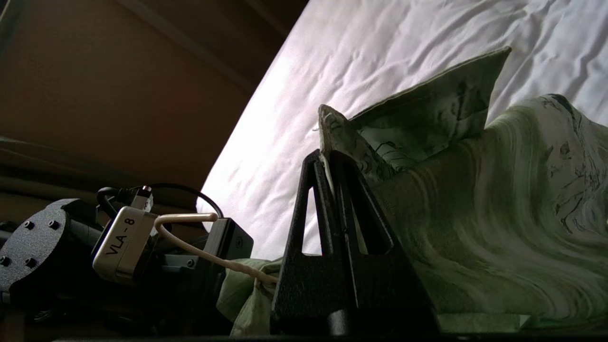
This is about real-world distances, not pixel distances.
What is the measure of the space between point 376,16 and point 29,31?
121.2cm

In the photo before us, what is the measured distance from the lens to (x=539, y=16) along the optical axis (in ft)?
1.448

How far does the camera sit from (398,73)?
563 mm

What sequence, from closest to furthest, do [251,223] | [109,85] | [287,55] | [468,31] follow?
1. [468,31]
2. [251,223]
3. [287,55]
4. [109,85]

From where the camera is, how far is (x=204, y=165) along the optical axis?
1.677 meters

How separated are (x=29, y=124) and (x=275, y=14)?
4.021 ft

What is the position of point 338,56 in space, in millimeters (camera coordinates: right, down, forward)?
(72, -253, 667)

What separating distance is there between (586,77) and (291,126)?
49.5 centimetres

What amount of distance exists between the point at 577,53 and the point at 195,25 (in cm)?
145.5

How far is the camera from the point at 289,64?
2.503 feet

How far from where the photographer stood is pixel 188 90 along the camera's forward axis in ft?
4.933

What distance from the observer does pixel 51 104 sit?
3.836 feet

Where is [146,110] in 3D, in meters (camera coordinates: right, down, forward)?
(-0.735, -0.284, 1.403)

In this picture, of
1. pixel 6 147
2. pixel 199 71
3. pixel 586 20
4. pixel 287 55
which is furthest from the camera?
pixel 199 71

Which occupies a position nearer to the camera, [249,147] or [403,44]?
[403,44]

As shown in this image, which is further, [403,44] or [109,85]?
[109,85]

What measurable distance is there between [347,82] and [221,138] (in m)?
1.201

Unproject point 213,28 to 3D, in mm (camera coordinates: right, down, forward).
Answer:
(-450, -704, 1490)

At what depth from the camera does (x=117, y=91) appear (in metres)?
1.303

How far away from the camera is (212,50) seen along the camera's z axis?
1521 millimetres

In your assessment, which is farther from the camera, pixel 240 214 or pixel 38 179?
pixel 38 179

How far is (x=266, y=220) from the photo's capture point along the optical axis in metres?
0.652

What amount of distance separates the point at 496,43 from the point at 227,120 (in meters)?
1.423
